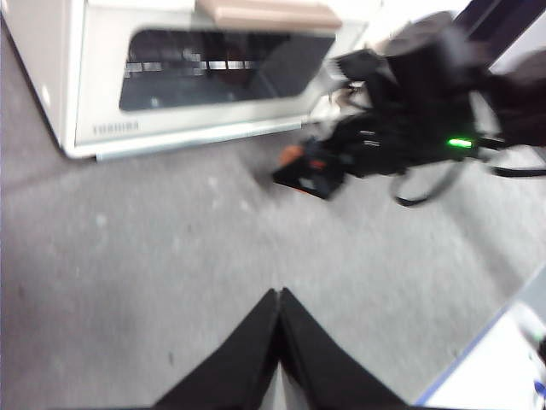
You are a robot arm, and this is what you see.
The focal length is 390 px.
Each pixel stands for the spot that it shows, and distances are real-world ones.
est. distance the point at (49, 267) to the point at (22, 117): 0.164 m
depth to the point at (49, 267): 0.312 m
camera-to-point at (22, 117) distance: 0.378 m
